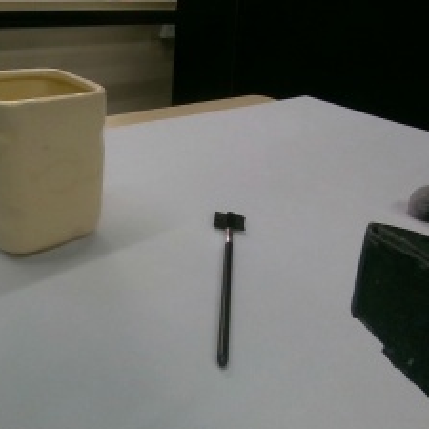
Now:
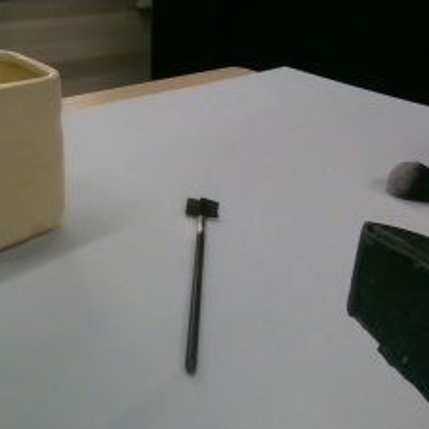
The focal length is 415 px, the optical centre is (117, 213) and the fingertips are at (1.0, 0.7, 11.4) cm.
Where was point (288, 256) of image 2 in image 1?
[313, 268]
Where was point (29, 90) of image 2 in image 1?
[80, 102]
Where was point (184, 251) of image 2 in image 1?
[212, 259]
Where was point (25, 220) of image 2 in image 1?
[66, 223]
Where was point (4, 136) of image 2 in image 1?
[55, 143]
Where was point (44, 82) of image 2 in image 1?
[92, 97]
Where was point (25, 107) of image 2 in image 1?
[75, 118]
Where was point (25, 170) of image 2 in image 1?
[70, 176]
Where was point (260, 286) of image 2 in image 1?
[286, 294]
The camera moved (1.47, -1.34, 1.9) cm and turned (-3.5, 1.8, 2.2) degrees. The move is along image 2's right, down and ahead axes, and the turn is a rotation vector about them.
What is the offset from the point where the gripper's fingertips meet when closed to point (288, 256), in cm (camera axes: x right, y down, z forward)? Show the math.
Match in image 1: (313, 268)
Lens distortion: small
With the camera's turn undone = (313, 268) rotated by (3.5, -1.8, -2.2) degrees = (298, 235)
Parallax in y = 235 - 256 = -21 px
Pixels from centre = 235 - 213 = 22 px
Depth = (focal length * move down - pixels from centre * move ahead) / parallax = (415 * (-1.34) - 22 * 1.9) / (-21) = (-556.1 - 41.8) / (-21) = -597.9 / (-21) = 28.5 cm
Right of the camera = (x - centre x) * depth / focal length = (288 - 117) * 28.5 / 415 = 11.7 cm
Down from the camera = (y - centre y) * depth / focal length = (256 - 213) * 28.5 / 415 = 3.0 cm
Offset = (right, down, depth) - fingertips = (11.7, 3.0, 28.5) - (1.0, 0.7, 11.4) = (10.7, 2.3, 17.1) cm
Between the fingers? no
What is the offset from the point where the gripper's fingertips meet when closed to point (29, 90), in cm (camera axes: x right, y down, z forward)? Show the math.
Match in image 1: (80, 102)
Lens distortion: small
With the camera's turn undone = (80, 102) rotated by (3.5, -1.8, -2.2) degrees = (61, 76)
Parallax in x = 61 - 29 = 32 px
Pixels from centre = 61 - 117 = -56 px
Depth = (focal length * move right - pixels from centre * move ahead) / parallax = (415 * 1.47 - (-56) * 1.9) / 32 = (610.05 - (-106.4)) / 32 = 716.45 / 32 = 22.4 cm
Right of the camera = (x - centre x) * depth / focal length = (29 - 117) * 22.4 / 415 = -4.7 cm
Down from the camera = (y - centre y) * depth / focal length = (90 - 213) * 22.4 / 415 = -6.6 cm
Offset = (right, down, depth) - fingertips = (-4.7, -6.6, 22.4) - (1.0, 0.7, 11.4) = (-5.7, -7.3, 11.0) cm
Between the fingers? no
